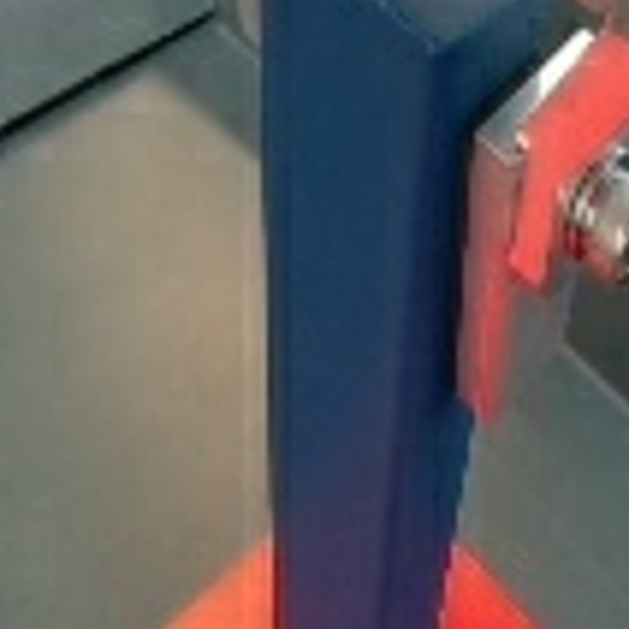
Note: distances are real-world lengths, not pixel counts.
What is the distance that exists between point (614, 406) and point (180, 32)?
24.9cm

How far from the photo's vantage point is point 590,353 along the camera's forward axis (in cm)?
35.3

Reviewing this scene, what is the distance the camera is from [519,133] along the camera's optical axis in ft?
0.378

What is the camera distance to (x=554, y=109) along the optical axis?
11.2 centimetres

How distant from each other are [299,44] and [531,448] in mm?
232

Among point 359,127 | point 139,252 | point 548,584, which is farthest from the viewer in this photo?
point 139,252

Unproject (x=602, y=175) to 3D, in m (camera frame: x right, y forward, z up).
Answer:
(0.035, 0.112, 0.013)

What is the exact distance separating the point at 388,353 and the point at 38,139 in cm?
31.7

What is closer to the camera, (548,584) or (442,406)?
(442,406)

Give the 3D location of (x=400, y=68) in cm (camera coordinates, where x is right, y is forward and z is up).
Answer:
(1.0, 11.3, 2.2)

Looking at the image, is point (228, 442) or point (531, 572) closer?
point (531, 572)

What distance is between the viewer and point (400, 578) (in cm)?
16.8

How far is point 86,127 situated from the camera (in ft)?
1.392

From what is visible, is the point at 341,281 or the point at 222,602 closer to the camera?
the point at 341,281

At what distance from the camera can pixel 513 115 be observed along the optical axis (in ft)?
0.386

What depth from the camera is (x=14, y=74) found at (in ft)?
1.381

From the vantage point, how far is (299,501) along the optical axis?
0.176m

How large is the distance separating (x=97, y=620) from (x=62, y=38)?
0.220 m

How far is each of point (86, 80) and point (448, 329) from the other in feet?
1.097

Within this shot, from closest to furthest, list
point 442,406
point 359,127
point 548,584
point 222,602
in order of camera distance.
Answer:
point 359,127 < point 442,406 < point 222,602 < point 548,584

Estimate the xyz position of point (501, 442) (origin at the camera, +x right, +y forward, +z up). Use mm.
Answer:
(69, 335, -35)

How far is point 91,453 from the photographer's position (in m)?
0.329

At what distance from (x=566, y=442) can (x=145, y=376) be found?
15.7 cm
